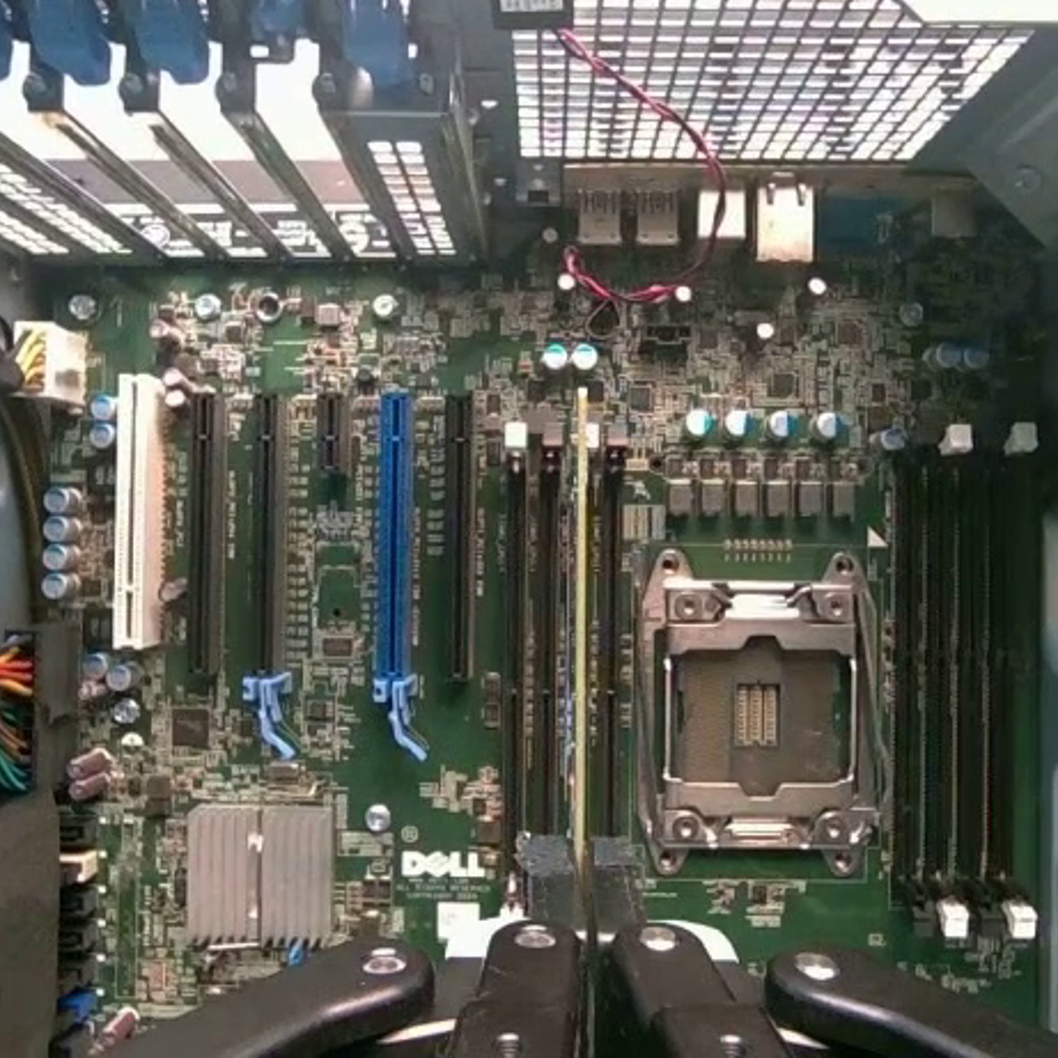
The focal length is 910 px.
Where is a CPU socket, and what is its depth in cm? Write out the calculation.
Pixel: (758, 724)
Edge pixels: (759, 581), (759, 848)
Size in pixels = 848 - 581 = 267 px
Actual size ≈ 8.4 cm
Distance from the camera = focal length × actual size / size in pixels = 910 × 8.4 / 267 = 28.6 cm
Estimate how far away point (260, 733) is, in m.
0.292
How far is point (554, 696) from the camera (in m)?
0.289
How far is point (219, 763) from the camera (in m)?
0.293
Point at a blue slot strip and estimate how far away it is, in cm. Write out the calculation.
Pixel: (395, 689)
Edge pixels: (386, 394), (400, 744)
Size in pixels = √((400 - 386)² + (744 - 394)²) = 350 px
Actual size ≈ 10.9 cm
Distance from the camera = focal length × actual size / size in pixels = 910 × 10.9 / 350 = 28.3 cm
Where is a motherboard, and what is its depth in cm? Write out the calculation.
Pixel: (457, 570)
Edge pixels: (86, 615), (1034, 611)
Size in pixels = √((1034 - 86)² + (615 - 611)²) = 948 px
Actual size ≈ 30.7 cm
Distance from the camera = focal length × actual size / size in pixels = 910 × 30.7 / 948 = 29.5 cm
